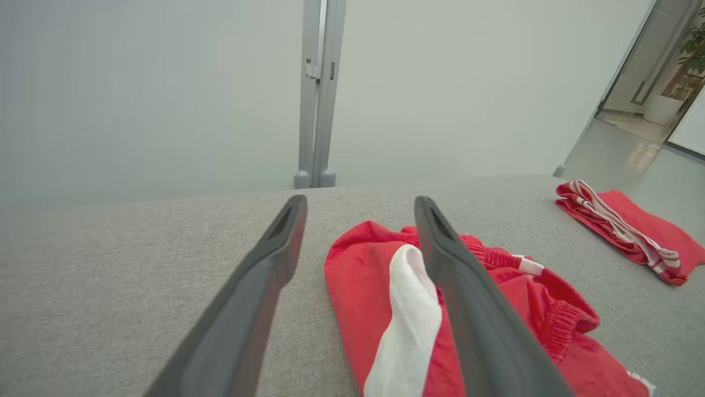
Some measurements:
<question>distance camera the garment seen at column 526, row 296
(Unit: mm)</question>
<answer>approx. 197 millimeters</answer>
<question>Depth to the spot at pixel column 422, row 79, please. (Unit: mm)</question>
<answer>approx. 661 millimeters</answer>
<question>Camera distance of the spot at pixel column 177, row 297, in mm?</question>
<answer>approx. 214 millimeters</answer>
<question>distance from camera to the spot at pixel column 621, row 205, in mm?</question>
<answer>approx. 413 millimeters</answer>
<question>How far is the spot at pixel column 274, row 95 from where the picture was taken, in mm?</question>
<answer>approx. 570 millimeters</answer>
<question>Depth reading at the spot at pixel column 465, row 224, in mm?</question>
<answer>approx. 353 millimeters</answer>
